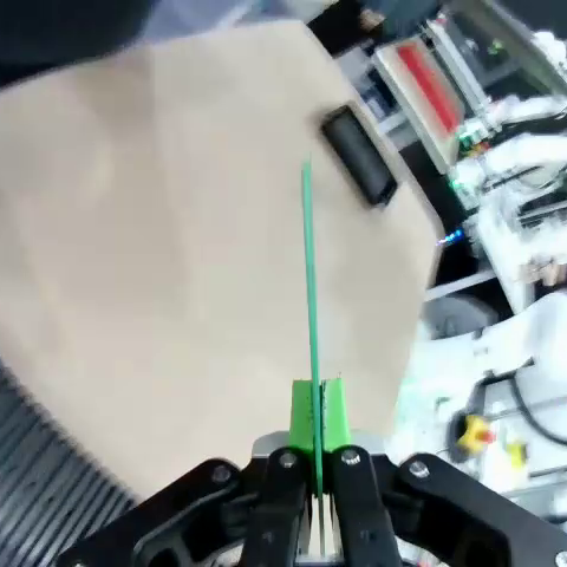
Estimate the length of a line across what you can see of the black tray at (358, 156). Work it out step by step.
Real span ≈ 18.7 cm
Edges: (331, 112), (388, 202)
Span in pixels = √((388 − 331)² + (202 − 112)²) = 107 px
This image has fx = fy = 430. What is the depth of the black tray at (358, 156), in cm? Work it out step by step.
Distance from the camera = focal length × real span / span in pixels = 430 × 18.7 / 107 = 75.1 cm
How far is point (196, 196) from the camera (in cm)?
42.3
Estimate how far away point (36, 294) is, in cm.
26.1
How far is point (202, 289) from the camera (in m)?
0.391
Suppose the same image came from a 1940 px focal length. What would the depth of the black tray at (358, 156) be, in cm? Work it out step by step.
Distance from the camera = focal length × real span / span in pixels = 1940 × 18.7 / 107 = 339.0 cm
